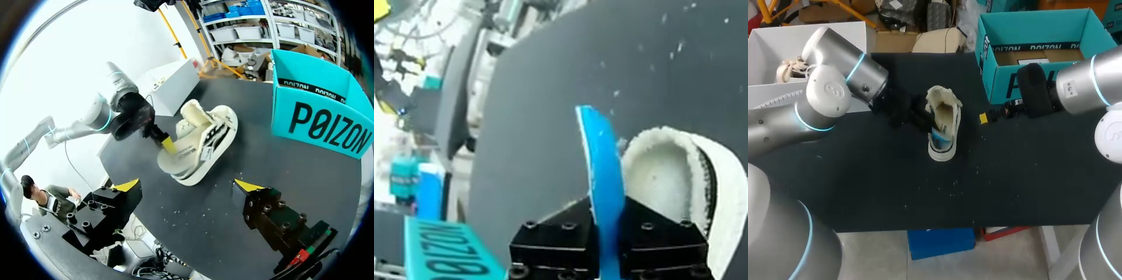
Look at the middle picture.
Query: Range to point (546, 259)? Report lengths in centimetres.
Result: Its depth is about 8.1 cm.
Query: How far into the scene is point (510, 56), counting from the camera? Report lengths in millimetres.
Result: 575 mm from the camera.
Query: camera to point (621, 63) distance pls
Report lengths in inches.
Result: Maybe 9.9 in.
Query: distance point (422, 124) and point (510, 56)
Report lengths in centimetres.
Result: roughly 172.1 cm
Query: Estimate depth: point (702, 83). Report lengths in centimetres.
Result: Maybe 17.3 cm.
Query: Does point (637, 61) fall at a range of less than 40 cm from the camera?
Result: Yep
